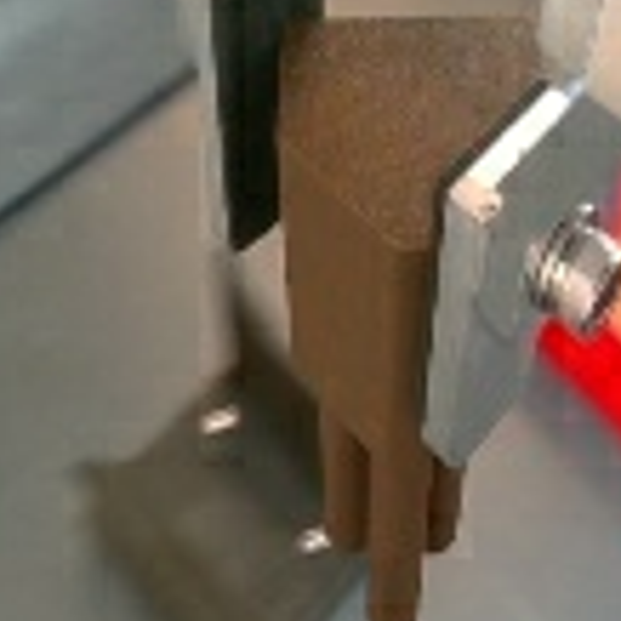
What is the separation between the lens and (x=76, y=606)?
43.7 centimetres

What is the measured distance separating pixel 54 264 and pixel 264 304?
133mm

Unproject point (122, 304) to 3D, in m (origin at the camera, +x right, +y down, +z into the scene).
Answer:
(-0.111, -0.001, 0.534)

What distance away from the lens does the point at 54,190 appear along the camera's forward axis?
1.911 feet

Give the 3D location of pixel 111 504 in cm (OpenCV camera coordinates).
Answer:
(-9.6, 7.0, 42.3)

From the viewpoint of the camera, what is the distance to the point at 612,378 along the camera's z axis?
18.45 inches

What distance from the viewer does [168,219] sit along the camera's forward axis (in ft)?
1.861

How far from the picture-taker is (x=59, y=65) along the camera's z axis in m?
0.590

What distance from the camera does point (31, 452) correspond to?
1.587ft

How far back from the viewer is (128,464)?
1.530 feet

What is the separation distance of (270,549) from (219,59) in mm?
323

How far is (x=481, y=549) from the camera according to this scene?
0.445 meters

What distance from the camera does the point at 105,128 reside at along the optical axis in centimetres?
60.1

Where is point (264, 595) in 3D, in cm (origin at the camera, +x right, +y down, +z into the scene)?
(-2.2, 10.6, 43.0)

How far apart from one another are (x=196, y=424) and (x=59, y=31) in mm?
232
